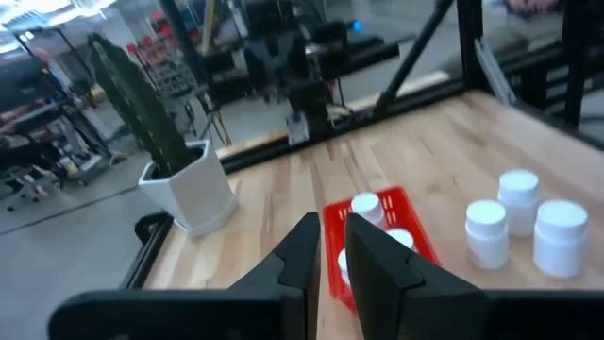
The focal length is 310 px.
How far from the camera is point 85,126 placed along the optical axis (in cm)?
353.9

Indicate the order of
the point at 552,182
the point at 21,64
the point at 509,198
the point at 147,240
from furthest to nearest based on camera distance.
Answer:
the point at 21,64, the point at 147,240, the point at 552,182, the point at 509,198

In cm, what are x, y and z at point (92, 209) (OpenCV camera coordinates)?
(-210.0, 36.6, 300.4)

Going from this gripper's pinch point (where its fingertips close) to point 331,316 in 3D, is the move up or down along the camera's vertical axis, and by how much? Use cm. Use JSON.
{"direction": "down", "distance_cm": 14.9}

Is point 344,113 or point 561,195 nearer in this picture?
point 561,195

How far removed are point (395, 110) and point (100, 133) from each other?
13.170 ft

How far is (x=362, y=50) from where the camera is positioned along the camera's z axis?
1009mm

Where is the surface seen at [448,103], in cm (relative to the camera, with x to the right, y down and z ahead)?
(31.7, -15.1, 66.9)

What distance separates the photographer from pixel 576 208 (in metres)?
0.28

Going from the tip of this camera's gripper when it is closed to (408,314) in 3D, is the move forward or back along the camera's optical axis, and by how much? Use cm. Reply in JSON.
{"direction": "back", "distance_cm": 5.3}

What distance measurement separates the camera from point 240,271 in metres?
0.47

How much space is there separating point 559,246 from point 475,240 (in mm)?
70

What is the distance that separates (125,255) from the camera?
2.14 m

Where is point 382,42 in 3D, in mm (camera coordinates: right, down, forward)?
(258, -430, 1006)

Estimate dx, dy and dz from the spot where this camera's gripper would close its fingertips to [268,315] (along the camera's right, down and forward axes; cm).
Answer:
(-1.4, -0.2, -7.4)

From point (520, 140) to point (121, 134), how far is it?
421.8 cm

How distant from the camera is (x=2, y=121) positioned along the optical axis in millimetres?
3247

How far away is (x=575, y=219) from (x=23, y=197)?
4.96 m

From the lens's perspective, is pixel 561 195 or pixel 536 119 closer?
pixel 561 195

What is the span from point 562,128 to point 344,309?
0.44 metres

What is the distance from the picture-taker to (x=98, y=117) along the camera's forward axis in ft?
11.89

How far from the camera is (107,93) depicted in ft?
1.58

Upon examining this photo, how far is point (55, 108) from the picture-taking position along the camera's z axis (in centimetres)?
336.2

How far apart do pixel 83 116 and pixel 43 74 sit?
1.781ft

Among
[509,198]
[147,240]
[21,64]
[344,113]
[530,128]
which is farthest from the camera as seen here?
[21,64]

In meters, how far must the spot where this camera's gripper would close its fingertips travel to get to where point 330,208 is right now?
0.32
